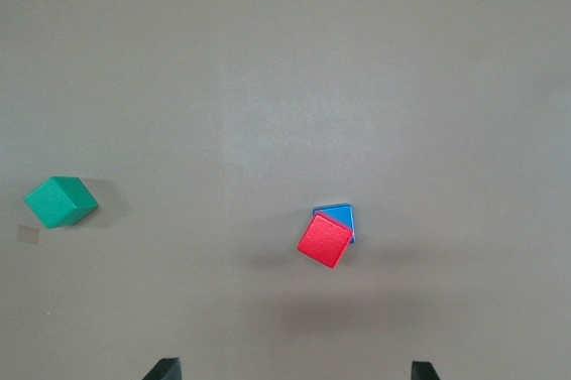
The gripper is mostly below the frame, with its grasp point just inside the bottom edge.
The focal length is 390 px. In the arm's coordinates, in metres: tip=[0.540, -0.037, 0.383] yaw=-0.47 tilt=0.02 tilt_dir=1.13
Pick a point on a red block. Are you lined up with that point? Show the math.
Red block: pixel (326, 240)
Where the gripper would land: (314, 256)
Gap right in the image ≈ 0.014 m
Gap up in the image ≈ 0.018 m
Image right, in the arm's axes = (cos(yaw), sin(yaw)) = (cos(-0.47), sin(-0.47)) = (0.892, -0.453)
Image up, in the arm's axes = (-sin(yaw), cos(yaw)) = (0.453, 0.892)
Move = gap right × image right + gap up × image up = 0.014 × (0.892, -0.453) + 0.018 × (0.453, 0.892) = (0.021, 0.010) m
New position = tip + move = (0.540, -0.037) + (0.021, 0.010) = (0.561, -0.027) m
Distance to move = √(0.021² + 0.010²) = 0.023 m
Lined up (within 0.02 m)? 0.023 ≥ 0.02, so no
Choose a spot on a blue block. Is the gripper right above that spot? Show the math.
Blue block: pixel (341, 213)
Where the gripper would land: (314, 256)
Gap right in the image ≈ 0.034 m
Gap up in the image ≈ 0.048 m
Image right, in the arm's axes = (cos(yaw), sin(yaw)) = (cos(-0.47), sin(-0.47)) = (0.892, -0.453)
Image up, in the arm's axes = (-sin(yaw), cos(yaw)) = (0.453, 0.892)
Move = gap right × image right + gap up × image up = 0.034 × (0.892, -0.453) + 0.048 × (0.453, 0.892) = (0.052, 0.027) m
New position = tip + move = (0.540, -0.037) + (0.052, 0.027) = (0.592, -0.010) m
Distance to move = √(0.052² + 0.027²) = 0.059 m
Lined up (within 0.02 m)? 0.059 ≥ 0.02, so no
